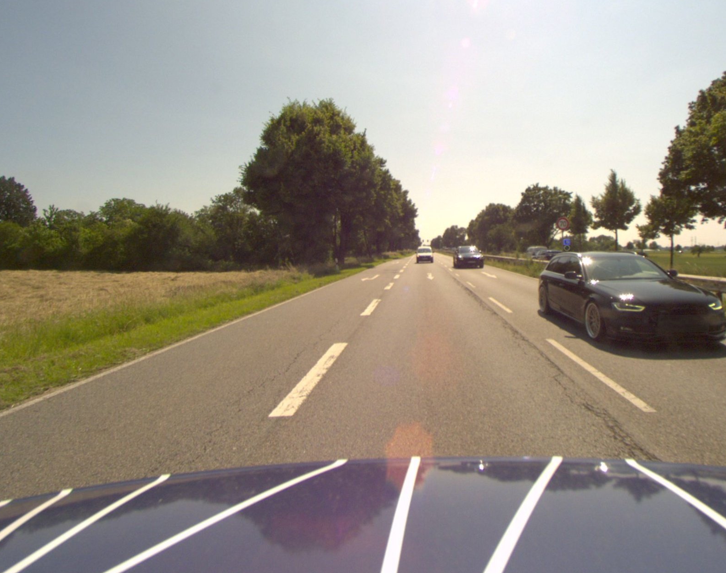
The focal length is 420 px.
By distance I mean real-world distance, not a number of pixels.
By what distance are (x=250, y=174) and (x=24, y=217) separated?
63384mm

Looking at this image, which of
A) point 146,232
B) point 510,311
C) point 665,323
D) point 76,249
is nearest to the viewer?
point 665,323

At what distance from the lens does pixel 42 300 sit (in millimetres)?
23091

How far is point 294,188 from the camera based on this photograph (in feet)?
97.2

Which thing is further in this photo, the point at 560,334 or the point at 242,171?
the point at 242,171

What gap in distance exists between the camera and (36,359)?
7.85 m

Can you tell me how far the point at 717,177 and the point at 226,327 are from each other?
26.0 m

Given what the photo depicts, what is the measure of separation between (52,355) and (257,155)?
80.4 feet

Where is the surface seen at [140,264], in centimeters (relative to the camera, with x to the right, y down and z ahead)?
(-2679, -304, 5557)

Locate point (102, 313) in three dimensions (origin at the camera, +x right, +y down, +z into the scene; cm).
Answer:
(-568, 55, 1025)

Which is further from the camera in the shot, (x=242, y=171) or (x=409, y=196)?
(x=409, y=196)

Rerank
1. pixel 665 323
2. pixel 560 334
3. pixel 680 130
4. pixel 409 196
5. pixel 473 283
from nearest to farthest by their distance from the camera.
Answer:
pixel 665 323 → pixel 560 334 → pixel 473 283 → pixel 680 130 → pixel 409 196

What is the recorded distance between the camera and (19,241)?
63.7 metres

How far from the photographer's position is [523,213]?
60755 mm

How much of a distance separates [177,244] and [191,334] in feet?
165

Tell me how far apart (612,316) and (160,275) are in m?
48.1

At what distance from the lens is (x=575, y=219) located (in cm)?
5274

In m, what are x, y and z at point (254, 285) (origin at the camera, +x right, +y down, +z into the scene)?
(-4.14, -0.10, 17.31)

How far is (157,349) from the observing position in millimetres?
7808

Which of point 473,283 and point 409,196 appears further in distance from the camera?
point 409,196

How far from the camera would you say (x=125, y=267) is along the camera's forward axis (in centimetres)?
5585

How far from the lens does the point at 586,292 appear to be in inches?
262

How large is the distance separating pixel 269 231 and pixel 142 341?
4951cm
